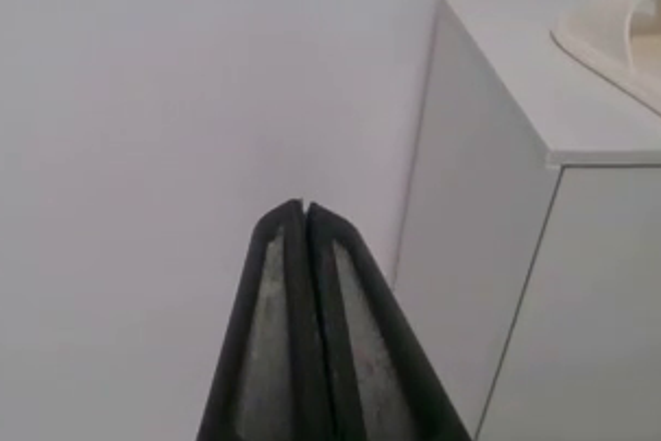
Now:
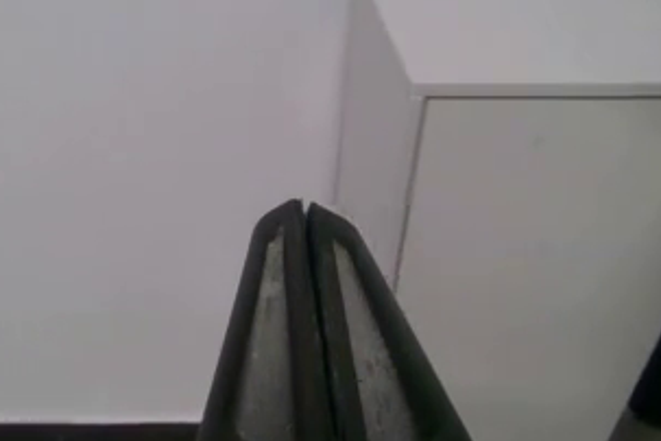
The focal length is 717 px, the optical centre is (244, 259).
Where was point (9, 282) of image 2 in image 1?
[40, 328]
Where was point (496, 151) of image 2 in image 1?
[637, 224]
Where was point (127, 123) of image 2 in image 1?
[175, 162]
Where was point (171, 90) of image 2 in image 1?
[225, 127]
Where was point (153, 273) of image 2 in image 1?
[196, 319]
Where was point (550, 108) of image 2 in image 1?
out of view
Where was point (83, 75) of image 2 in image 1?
[129, 111]
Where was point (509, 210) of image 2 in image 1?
[643, 287]
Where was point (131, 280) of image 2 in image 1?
[172, 326]
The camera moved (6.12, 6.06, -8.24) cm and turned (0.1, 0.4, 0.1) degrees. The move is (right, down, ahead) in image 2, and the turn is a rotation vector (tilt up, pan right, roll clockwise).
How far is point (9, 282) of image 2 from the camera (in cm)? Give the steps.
In image 1: (40, 328)
Lens distortion: small
Corrected for the turn = (40, 328) rotated by (-0.1, -0.4, -0.1) degrees = (35, 330)
Shift in y = 330 - 282 = 48 px
Pixels from centre = 330 - 259 = 71 px
Depth = (focal length × move down - pixels from centre × move ahead) / shift = (717 × 6.06 - 71 × (-8.24)) / 48 = (4345.02 - (-585.04)) / 48 = 4930.06 / 48 = 102.7 cm
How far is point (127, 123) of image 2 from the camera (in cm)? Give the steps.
In image 1: (175, 162)
Lens distortion: small
Corrected for the turn = (175, 162) rotated by (-0.1, -0.4, -0.1) degrees = (170, 163)
Shift in x = 170 - 127 = 43 px
Pixels from centre = 170 - 244 = -74 px
Depth = (focal length × move right - pixels from centre × move ahead) / shift = (717 × 6.12 - (-74) × (-8.24)) / 43 = (4388.04 - 609.76) / 43 = 3778.28 / 43 = 87.9 cm
